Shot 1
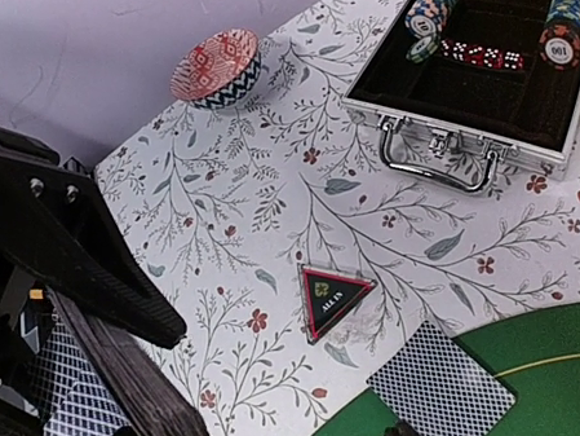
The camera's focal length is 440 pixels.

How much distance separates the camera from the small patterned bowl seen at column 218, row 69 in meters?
Approx. 0.522 m.
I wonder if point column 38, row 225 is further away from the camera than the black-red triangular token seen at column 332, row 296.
No.
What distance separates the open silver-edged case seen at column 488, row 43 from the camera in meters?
Approx. 0.381 m.
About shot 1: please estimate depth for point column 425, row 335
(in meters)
Approx. 0.285 m.
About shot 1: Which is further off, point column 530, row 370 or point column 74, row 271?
Point column 530, row 370.
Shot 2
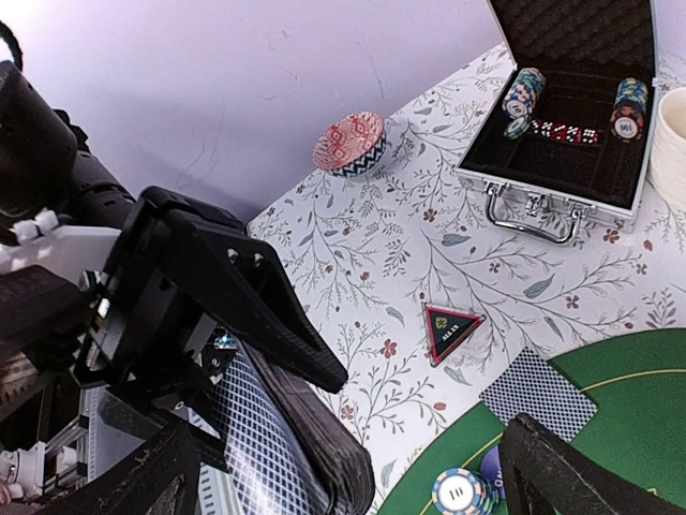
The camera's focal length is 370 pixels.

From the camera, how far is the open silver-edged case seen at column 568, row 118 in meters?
Approx. 0.369 m.
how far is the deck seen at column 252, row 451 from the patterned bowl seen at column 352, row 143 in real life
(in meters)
Approx. 0.500 m.
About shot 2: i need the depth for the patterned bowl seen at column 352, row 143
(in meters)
Approx. 0.544 m.
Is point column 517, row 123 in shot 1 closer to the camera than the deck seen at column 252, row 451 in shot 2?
No.
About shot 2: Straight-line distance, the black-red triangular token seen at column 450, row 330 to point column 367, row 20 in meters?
Approx. 0.493 m.
